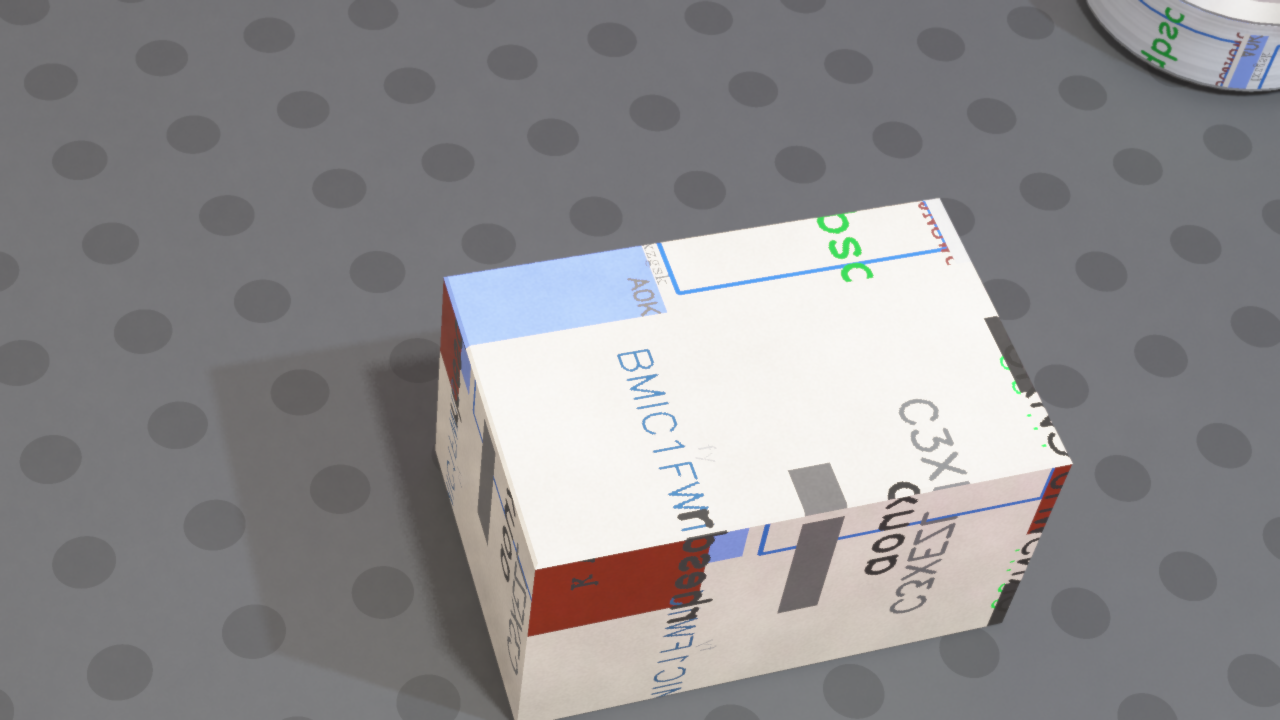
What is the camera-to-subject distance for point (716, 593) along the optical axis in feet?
1.534

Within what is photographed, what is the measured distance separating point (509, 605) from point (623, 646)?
0.026 meters

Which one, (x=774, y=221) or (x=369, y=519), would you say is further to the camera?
(x=774, y=221)

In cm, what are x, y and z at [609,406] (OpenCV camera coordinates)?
(-0.7, 1.0, 46.4)

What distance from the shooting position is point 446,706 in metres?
0.492

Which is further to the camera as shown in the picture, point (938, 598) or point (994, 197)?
point (994, 197)

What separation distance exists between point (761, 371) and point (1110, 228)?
172 mm

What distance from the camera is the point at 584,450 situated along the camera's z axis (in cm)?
45.7

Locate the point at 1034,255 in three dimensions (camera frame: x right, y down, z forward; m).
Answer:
(0.108, -0.029, 0.596)

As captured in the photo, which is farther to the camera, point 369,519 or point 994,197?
point 994,197

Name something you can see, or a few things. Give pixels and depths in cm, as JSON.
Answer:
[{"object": "box", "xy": [737, 455], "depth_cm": 46.0}]

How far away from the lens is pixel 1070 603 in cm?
52.6

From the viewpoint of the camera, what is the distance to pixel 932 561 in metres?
0.485

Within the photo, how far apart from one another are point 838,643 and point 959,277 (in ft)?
0.292

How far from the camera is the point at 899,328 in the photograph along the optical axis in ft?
1.595

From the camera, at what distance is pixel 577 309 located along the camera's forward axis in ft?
1.575

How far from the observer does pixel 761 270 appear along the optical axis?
49.3 centimetres

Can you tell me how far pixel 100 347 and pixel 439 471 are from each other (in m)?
0.092
